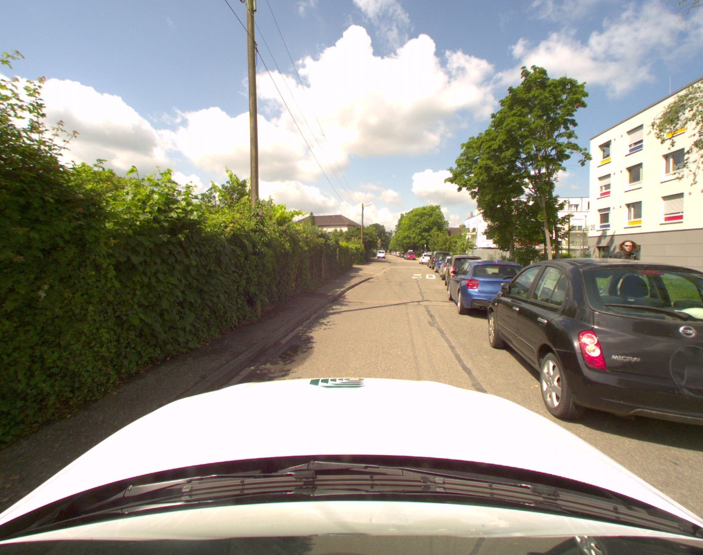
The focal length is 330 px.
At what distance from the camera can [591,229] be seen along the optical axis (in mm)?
31478

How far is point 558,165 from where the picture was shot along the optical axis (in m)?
21.1

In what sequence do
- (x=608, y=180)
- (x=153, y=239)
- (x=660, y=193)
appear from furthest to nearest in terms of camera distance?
(x=608, y=180), (x=660, y=193), (x=153, y=239)

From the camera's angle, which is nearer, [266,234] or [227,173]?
[266,234]

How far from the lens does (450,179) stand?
29778mm

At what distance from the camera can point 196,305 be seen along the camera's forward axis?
5.11 m

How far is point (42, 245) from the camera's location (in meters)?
2.68

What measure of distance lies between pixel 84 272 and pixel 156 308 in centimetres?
120

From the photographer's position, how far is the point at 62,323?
9.69 feet

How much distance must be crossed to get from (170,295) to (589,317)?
15.3 ft

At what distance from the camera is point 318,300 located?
10.2 meters

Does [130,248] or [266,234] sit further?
[266,234]

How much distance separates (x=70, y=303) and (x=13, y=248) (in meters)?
0.78

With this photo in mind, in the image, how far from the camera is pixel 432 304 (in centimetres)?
1055

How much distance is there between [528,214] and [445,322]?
20.0 m

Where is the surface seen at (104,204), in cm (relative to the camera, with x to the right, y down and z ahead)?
(-229, -67, 291)

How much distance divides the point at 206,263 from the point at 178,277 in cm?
77

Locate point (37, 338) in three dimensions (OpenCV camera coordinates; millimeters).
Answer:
(-2672, 508, 2717)

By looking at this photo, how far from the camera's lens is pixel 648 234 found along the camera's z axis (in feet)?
82.1

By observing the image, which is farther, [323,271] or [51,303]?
[323,271]

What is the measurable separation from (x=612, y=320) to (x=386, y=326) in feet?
14.4

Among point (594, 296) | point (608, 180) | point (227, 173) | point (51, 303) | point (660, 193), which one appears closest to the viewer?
point (51, 303)

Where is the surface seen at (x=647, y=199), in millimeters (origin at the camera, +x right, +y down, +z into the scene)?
(21200, -5600, 25002)
